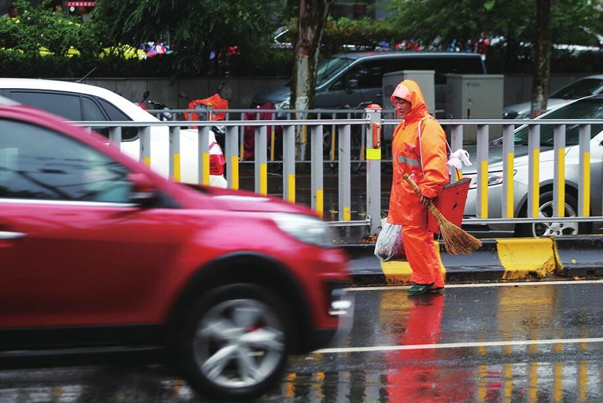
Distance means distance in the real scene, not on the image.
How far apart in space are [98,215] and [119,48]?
113 ft

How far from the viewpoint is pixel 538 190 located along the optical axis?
742 inches

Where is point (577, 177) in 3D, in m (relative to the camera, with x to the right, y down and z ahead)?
(2.72, -0.23, 19.36)

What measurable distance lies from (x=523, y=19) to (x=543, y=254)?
28143mm

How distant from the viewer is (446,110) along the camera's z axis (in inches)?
1633

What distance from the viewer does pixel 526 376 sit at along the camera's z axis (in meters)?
11.9

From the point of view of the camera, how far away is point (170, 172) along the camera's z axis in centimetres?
1723

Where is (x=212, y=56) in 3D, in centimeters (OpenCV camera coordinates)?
(-208, -338, 4559)

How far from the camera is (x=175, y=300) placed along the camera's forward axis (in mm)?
10281

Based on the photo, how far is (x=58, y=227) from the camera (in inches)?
391

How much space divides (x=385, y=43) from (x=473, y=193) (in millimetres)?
33046

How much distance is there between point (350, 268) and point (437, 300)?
1.60 meters

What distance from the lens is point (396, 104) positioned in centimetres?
1617

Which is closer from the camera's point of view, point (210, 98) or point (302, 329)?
point (302, 329)

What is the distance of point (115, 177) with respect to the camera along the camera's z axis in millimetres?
10352

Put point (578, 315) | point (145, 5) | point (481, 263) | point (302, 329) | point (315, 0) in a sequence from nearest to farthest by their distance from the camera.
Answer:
point (302, 329), point (578, 315), point (481, 263), point (315, 0), point (145, 5)

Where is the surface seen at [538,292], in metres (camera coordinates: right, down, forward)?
(2.07, 0.80, 17.11)

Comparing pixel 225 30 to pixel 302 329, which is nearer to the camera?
pixel 302 329

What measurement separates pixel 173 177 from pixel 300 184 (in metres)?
2.70

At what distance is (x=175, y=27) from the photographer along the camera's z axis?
41844 mm

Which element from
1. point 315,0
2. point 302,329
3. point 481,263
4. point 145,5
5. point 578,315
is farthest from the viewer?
point 145,5

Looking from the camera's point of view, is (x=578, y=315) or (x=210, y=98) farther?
(x=210, y=98)

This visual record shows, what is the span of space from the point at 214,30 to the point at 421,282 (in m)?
26.8
